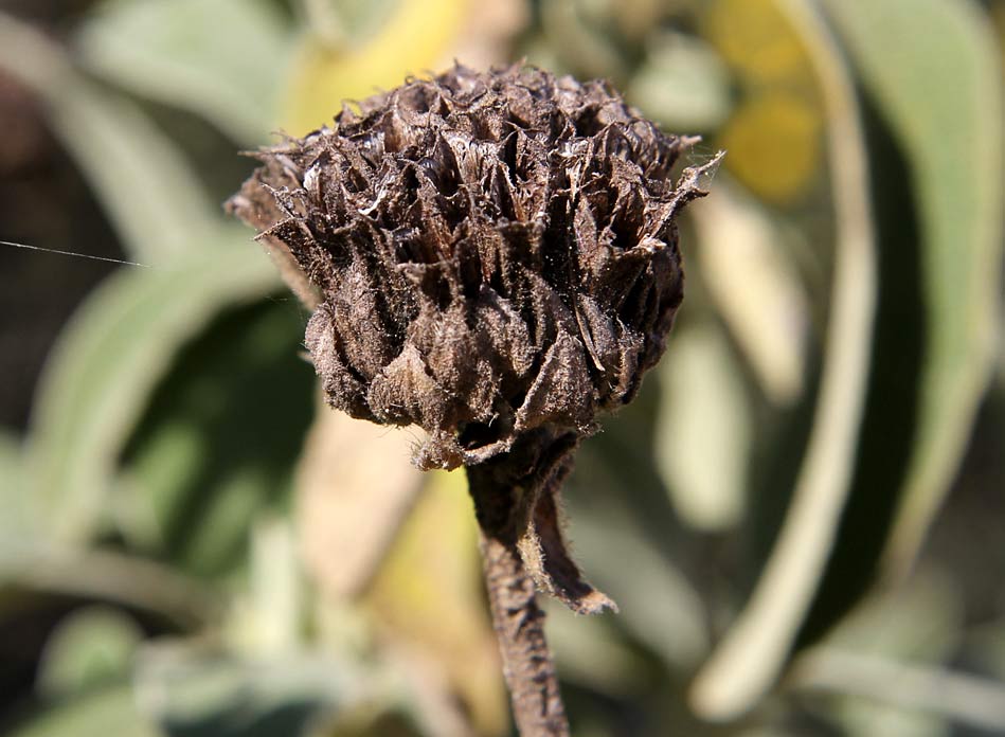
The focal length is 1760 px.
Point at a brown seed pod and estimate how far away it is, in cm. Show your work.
Location: (481, 253)
Endpoints: (230, 205), (678, 263)
Size in the image = √((678 - 230)² + (263 - 205)²) = 452 px
True size ≈ 3.6 cm
Depth = focal length · true size / size in the image = 1760 · 3.6 / 452 = 14.0 cm
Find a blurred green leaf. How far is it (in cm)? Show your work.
Location: (124, 371)
Endpoints: (33, 500), (228, 231)
Size in the image = √((228 - 33)² + (500 - 231)²) = 332 px
True size ≈ 4.6 cm
Depth = focal length · true size / size in the image = 1760 · 4.6 / 332 = 24.4 cm
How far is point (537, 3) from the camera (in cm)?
22.7
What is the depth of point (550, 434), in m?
0.141
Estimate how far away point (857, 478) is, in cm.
21.3
